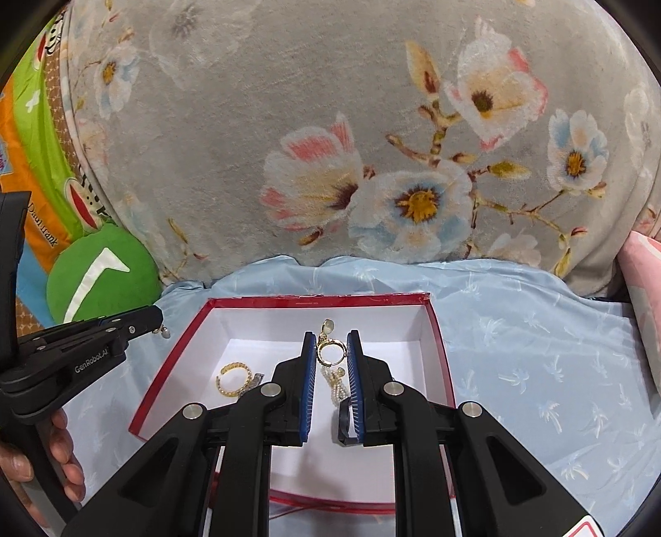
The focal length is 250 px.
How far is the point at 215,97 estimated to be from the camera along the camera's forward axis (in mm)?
280

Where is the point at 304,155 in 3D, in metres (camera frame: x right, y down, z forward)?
(-0.041, -0.179, 0.343)

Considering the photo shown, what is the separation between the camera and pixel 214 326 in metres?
0.375

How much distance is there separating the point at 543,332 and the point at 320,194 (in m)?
0.431

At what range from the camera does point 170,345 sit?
16.13 inches

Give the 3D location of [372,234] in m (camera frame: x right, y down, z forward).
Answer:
(0.070, -0.076, 0.438)

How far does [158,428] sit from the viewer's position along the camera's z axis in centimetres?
21.8

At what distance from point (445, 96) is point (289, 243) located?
365mm

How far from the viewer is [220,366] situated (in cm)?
36.7

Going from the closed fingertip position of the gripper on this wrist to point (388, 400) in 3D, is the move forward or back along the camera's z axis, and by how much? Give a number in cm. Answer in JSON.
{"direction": "back", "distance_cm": 5.6}

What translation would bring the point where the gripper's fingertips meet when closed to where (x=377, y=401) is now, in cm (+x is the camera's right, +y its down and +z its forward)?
(1.3, 0.3, -5.5)

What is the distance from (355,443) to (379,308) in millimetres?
173

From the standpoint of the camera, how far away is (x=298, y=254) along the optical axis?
1.600 feet

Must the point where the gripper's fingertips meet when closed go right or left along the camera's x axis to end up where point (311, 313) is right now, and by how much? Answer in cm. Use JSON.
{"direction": "left", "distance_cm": 3.0}

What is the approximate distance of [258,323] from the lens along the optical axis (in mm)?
381

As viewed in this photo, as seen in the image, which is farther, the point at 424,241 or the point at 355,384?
the point at 424,241

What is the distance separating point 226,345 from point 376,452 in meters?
0.296

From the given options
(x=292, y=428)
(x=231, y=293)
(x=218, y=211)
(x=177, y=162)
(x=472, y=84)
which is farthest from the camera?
(x=231, y=293)

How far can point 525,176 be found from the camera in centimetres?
29.9

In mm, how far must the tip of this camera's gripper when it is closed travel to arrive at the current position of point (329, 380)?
221

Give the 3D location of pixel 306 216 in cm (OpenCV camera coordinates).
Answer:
(-4.4, -10.4, 42.3)

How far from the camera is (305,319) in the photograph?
1.186 feet

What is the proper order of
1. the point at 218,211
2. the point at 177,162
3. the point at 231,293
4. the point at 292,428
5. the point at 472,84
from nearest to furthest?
the point at 292,428, the point at 472,84, the point at 177,162, the point at 218,211, the point at 231,293

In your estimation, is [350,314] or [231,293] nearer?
[350,314]

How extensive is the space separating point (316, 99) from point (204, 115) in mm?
179

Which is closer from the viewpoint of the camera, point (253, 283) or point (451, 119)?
point (451, 119)
